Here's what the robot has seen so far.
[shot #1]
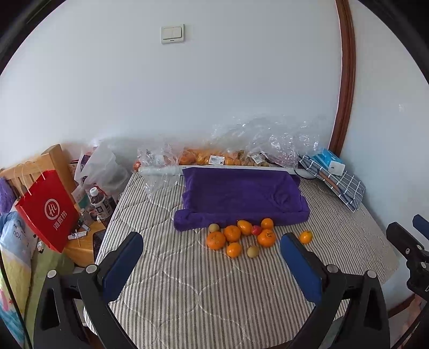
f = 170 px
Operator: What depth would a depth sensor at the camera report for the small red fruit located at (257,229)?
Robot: 35.0 centimetres
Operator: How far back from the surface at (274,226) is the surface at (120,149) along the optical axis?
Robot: 25.4 centimetres
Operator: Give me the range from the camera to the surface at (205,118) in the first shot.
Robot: 60.8 centimetres
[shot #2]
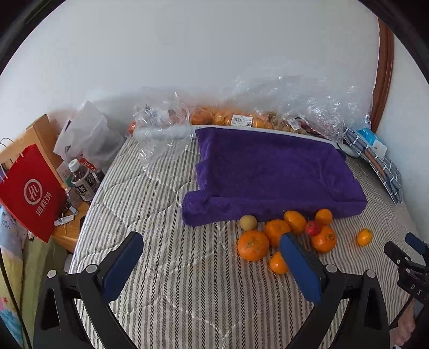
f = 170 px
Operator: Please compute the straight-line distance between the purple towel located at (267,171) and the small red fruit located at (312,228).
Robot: 14.9 centimetres
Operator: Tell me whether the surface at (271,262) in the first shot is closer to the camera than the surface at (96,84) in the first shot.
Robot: yes
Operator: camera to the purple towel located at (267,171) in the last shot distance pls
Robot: 31.2 centimetres
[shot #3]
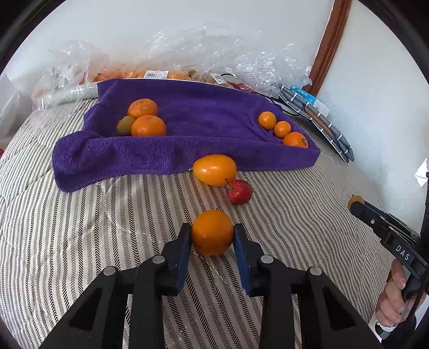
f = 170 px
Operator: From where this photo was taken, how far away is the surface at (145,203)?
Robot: 13.3 centimetres
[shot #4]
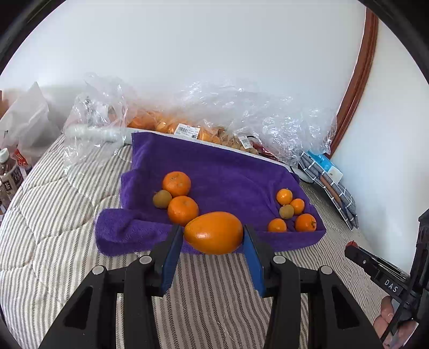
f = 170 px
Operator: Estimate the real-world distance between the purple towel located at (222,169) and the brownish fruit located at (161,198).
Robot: 16.2 centimetres
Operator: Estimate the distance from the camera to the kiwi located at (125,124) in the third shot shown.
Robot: 16.2 centimetres
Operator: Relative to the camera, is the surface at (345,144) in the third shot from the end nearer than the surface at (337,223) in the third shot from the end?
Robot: no
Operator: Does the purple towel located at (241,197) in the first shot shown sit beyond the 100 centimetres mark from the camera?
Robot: no
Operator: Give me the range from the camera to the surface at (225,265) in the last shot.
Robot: 18.6 centimetres
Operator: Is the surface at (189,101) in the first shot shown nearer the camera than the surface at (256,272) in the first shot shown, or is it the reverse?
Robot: the surface at (256,272) in the first shot shown
